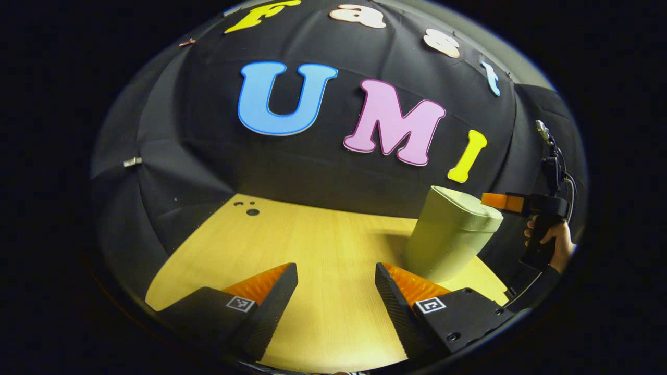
At what distance from the camera does point <329, 125> appear? 530 mm, roughly.
How far off is point <470, 249> from whoever took this picture? 295 mm.
What's the 3D distance point <278, 189> to point <470, 249>? I get 725 mm.
how far away is point <256, 136> from the camera in this shot The camera is 539 mm from point <256, 136>.
Which is at less depth: point <235, 296> or point <426, 267>? The closer one is point <235, 296>.
Is point <464, 113> at less than 300 mm from the camera? True or false? False.
